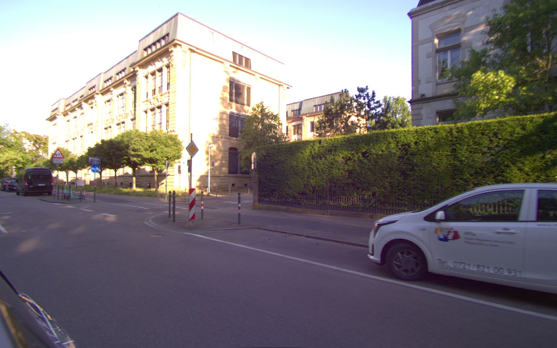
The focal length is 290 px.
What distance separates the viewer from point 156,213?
1113 cm

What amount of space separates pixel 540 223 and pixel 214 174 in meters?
34.8

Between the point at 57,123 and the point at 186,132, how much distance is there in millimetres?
54058

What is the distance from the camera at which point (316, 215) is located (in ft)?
33.8

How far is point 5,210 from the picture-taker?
457 inches

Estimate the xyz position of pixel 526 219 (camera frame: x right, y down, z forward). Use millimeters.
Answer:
(3058, 542, 3512)

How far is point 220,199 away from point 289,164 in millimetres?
9362

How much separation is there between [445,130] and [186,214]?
9455 mm

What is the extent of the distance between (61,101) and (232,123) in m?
53.9

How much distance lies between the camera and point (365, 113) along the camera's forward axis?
14.9 metres

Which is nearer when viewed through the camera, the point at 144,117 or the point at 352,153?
the point at 352,153

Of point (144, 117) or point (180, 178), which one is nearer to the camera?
point (180, 178)

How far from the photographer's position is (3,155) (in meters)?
58.1

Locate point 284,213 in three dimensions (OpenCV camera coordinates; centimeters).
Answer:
(38, 151, 1096)

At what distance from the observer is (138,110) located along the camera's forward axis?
38.8 meters

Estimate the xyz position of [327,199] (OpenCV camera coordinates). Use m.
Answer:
(2.26, 1.12, 12.32)

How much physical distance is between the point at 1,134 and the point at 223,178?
6173cm

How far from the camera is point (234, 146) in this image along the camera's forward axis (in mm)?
39477

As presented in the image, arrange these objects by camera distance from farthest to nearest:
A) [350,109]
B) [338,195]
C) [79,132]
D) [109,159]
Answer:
[79,132] > [109,159] > [350,109] > [338,195]

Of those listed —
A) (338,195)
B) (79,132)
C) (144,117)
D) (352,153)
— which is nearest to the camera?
(352,153)

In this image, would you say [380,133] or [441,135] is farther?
[380,133]

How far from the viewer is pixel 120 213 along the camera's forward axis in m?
10.8

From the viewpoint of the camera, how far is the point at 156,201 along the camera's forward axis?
1811cm
